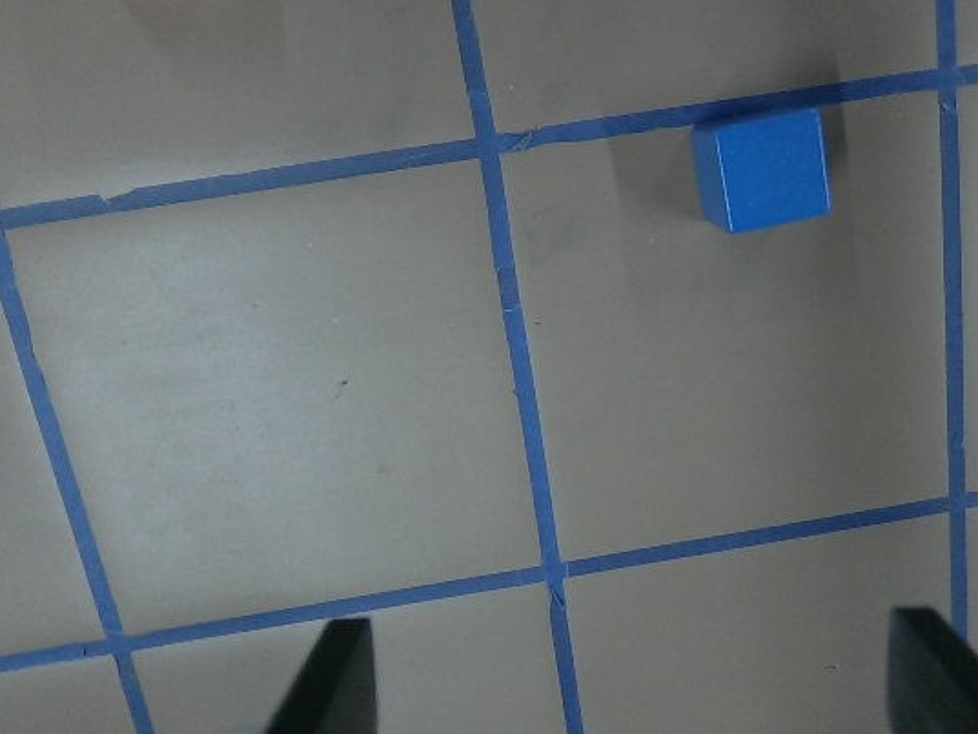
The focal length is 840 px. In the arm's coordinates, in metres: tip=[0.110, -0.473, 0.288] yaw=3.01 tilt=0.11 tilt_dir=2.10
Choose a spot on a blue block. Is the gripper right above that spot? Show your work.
Blue block: at (760, 163)
Where the gripper would land: (550, 339)
Error right in the image ≈ 0.094 m
Error up in the image ≈ 0.090 m
Image right, in the arm's axes = (cos(yaw), sin(yaw)) = (cos(3.01), sin(3.01)) = (-0.991, 0.131)
Image up, in the arm's axes = (-sin(yaw), cos(yaw)) = (-0.131, -0.991)
Move = error right × image right + error up × image up = 0.094 × (-0.991, 0.131) + 0.090 × (-0.131, -0.991) = (-0.105, -0.077) m
New position = tip + move = (0.110, -0.473) + (-0.105, -0.077) = (0.005, -0.550) m
Distance to move = √((-0.105)² + (-0.077)²) = 0.130 m
Lined up (within 0.02 m)? 0.130 ≥ 0.02, so no
